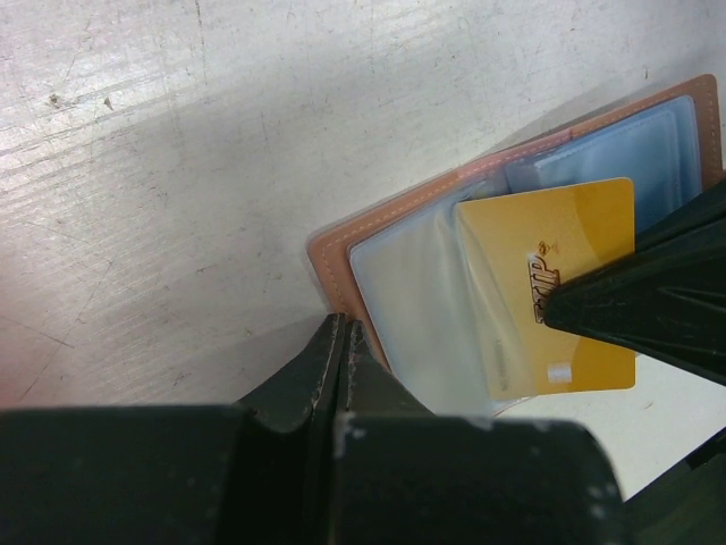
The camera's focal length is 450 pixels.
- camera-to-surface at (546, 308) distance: 15.1 cm
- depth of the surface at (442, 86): 14.6 cm
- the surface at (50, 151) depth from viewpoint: 11.0 cm
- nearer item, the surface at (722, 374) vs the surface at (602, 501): The surface at (602, 501)
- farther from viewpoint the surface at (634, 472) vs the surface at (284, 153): The surface at (634, 472)
